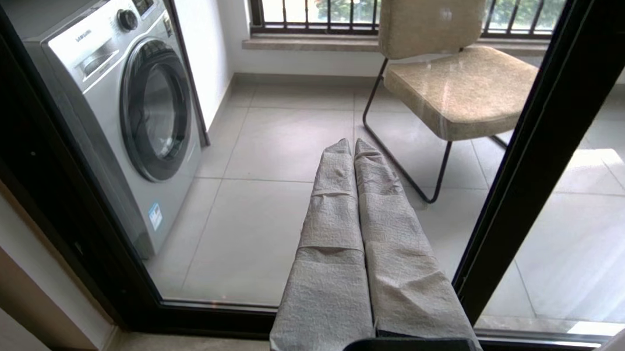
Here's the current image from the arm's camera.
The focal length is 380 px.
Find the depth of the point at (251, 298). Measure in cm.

about 126.7 cm

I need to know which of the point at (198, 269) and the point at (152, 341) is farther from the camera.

the point at (198, 269)

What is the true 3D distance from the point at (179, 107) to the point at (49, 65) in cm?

about 56.9 cm

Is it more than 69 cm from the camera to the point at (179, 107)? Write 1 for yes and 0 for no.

1

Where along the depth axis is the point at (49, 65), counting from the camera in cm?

about 86.0 cm

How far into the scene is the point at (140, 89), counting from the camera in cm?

about 113.4 cm

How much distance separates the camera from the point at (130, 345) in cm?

about 113.2 cm

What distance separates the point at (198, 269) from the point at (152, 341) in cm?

about 28.0 cm

